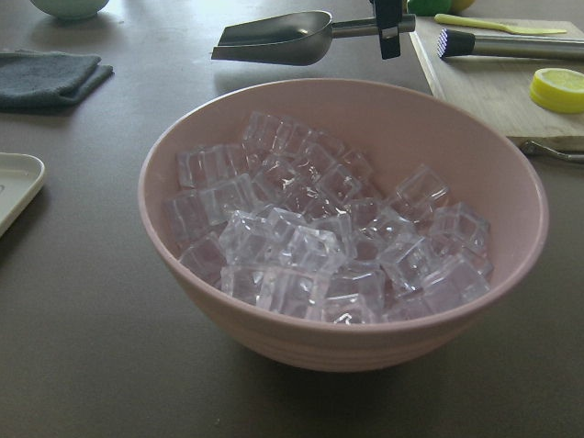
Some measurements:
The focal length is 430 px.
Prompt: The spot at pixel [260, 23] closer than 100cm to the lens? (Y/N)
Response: Y.

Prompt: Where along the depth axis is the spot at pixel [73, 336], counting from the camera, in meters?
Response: 0.262

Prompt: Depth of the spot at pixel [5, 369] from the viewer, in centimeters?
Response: 24.5

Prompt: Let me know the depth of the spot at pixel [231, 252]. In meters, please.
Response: 0.220

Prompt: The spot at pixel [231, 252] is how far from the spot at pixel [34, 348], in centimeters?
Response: 14.2

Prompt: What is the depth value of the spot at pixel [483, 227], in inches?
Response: 9.4

